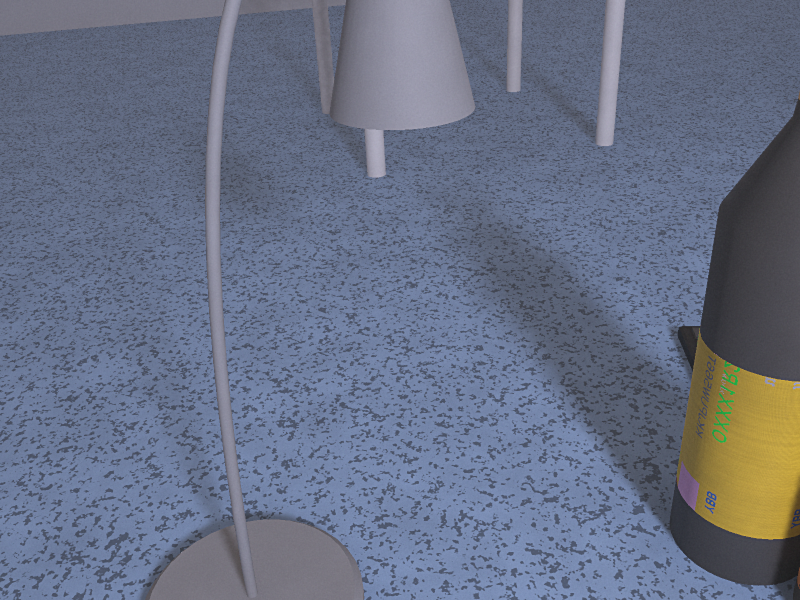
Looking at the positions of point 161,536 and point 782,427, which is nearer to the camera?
point 782,427

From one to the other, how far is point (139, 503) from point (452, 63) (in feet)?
1.293

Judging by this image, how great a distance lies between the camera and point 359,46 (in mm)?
410

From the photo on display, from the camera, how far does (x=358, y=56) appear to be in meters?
0.411

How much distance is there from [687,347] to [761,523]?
267mm

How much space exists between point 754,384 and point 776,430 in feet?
0.101

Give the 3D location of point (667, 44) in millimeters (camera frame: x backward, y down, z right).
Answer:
(-1923, -621, 650)

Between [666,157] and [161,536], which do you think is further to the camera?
[666,157]

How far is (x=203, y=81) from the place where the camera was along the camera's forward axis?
1802 mm

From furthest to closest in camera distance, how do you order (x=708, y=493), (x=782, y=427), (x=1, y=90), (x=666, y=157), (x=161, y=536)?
(x=1, y=90) > (x=666, y=157) > (x=161, y=536) > (x=708, y=493) > (x=782, y=427)

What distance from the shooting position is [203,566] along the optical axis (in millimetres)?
509

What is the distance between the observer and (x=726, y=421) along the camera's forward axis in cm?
45.7

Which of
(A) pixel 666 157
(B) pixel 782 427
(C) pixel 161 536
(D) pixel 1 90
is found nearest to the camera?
(B) pixel 782 427

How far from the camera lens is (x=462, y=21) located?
233.5cm

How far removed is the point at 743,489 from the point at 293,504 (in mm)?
306

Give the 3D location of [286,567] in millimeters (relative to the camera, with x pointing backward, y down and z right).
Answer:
(-505, 171, -72)

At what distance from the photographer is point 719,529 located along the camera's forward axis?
0.490 meters

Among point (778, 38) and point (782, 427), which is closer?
point (782, 427)

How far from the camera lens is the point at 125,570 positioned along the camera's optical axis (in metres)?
0.533

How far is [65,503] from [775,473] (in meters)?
0.490

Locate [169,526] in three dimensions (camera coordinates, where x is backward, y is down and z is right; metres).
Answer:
(-0.567, 0.162, -0.165)

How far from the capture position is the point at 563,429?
0.643 meters

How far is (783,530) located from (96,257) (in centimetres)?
81.2
